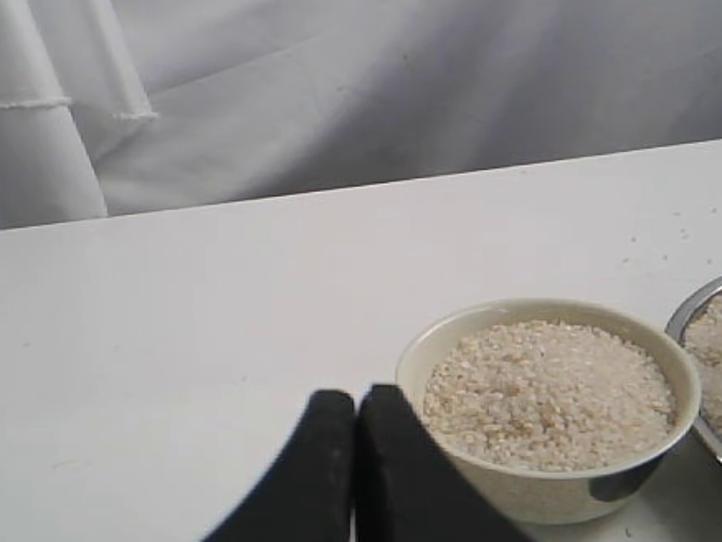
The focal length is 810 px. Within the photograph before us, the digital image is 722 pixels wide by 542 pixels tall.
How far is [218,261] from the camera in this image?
58.5 centimetres

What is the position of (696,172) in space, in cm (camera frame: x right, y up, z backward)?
(25.1, 7.4, -61.7)

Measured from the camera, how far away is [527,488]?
31.6 centimetres

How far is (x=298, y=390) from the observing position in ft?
1.464

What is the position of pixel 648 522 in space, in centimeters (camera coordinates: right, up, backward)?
(12.0, -10.6, -34.7)

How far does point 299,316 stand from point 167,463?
135 millimetres

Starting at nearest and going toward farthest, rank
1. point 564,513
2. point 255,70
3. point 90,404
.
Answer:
1. point 564,513
2. point 90,404
3. point 255,70

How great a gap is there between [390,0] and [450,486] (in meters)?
0.764

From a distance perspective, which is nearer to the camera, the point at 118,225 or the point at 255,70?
the point at 118,225

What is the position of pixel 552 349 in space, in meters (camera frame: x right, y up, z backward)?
(0.091, -0.037, -0.390)

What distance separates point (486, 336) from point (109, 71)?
45.1 cm

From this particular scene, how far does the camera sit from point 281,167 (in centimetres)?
85.5

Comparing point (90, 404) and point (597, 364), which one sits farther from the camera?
point (90, 404)

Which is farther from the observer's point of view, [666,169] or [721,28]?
[721,28]

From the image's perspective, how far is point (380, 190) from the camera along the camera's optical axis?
660 millimetres

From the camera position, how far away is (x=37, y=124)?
0.692 m

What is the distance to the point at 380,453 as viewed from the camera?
96mm

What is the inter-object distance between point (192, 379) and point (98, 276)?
6.39 inches

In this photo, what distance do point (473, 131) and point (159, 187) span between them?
0.346 metres

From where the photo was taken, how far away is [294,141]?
84.6 centimetres

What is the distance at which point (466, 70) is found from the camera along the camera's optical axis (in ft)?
2.825

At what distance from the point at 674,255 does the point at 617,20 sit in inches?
17.04

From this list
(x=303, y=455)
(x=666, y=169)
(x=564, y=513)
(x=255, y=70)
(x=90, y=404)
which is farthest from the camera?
(x=255, y=70)
